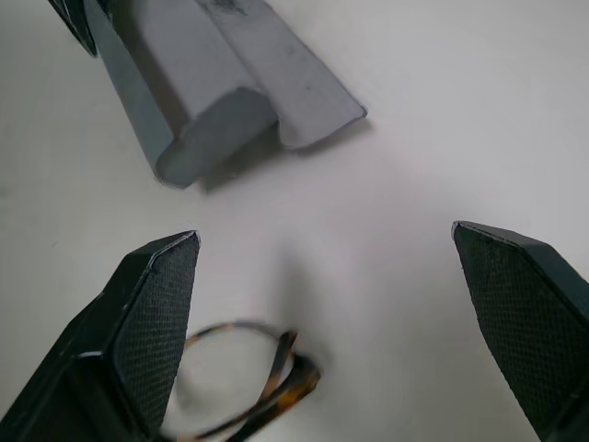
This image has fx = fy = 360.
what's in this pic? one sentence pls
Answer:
A wrist-camera view of a pale surface with a grey folded object at the top, a tortoiseshell-patterned item that looks like glasses at the bottom, and two dark gripper fingers at the sides.
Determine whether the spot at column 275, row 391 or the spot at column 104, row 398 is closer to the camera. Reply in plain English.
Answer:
The nearer to the camera, of the spot at column 275, row 391 and the spot at column 104, row 398, is the spot at column 104, row 398.
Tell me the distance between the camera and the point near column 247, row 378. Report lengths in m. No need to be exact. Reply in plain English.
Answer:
The photo places the point near column 247, row 378 at a depth of 0.14 m.
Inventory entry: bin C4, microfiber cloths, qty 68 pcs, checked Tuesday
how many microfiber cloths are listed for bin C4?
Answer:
The entry lists 68 pcs.
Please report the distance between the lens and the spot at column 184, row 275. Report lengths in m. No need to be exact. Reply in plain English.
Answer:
Along the camera's viewing axis, the spot at column 184, row 275 is 0.09 m out.
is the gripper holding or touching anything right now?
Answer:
No, the fingers are open with nothing gripped between them.
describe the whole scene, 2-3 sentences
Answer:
Two dark, textured gripper fingers come in from the left and right over a plain off-white surface. A grey object with curved flaps lies near the top left, and a blurry brown and black tortoiseshell-patterned item, probably a pair of glasses, is near the bottom. The middle of the surface is empty apart from soft shadows.
